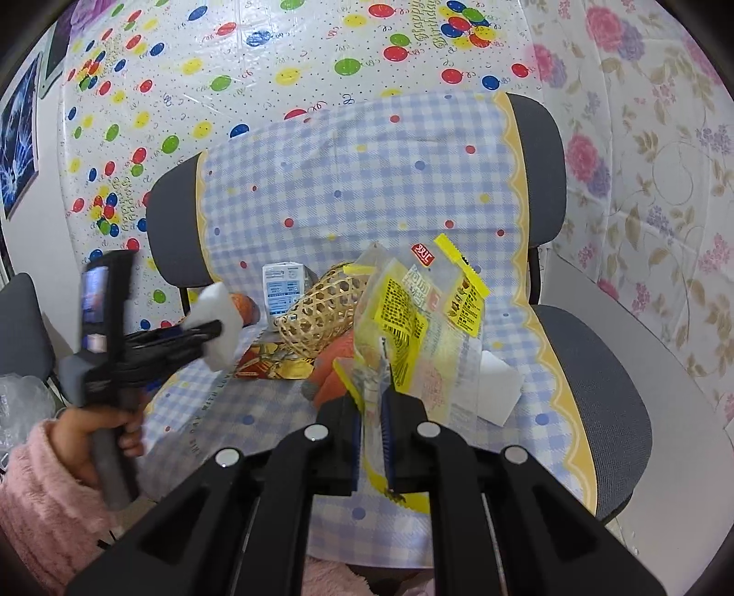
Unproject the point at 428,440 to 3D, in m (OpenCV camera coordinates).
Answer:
(0.017, 0.035, 0.069)

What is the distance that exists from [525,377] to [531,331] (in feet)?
0.305

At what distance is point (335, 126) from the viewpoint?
379 mm

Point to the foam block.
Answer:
[222,348]

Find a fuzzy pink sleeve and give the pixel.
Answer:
[41,495]

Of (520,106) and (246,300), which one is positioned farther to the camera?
(246,300)

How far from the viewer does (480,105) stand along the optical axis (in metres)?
0.332

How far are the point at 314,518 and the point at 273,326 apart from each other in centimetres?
30.5

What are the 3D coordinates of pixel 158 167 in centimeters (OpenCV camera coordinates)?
(-49.2, -33.6, 47.2)

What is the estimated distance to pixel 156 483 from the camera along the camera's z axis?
8.48 inches

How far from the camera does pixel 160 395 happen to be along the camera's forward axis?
350mm

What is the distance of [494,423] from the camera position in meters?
0.242

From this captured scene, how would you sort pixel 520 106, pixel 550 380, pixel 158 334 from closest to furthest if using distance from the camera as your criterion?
1. pixel 158 334
2. pixel 550 380
3. pixel 520 106

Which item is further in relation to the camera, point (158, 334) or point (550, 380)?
point (550, 380)

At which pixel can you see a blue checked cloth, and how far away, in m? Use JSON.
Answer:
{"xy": [367, 184], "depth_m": 0.399}

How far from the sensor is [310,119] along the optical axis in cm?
38.5

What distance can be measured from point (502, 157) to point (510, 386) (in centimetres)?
32.6

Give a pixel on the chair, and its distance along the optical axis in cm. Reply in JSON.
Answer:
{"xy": [597, 367], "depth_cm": 25.2}

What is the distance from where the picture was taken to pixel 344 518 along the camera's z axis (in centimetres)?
18.9

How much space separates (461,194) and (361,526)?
42.8 cm

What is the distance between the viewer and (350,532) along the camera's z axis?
7.12 inches
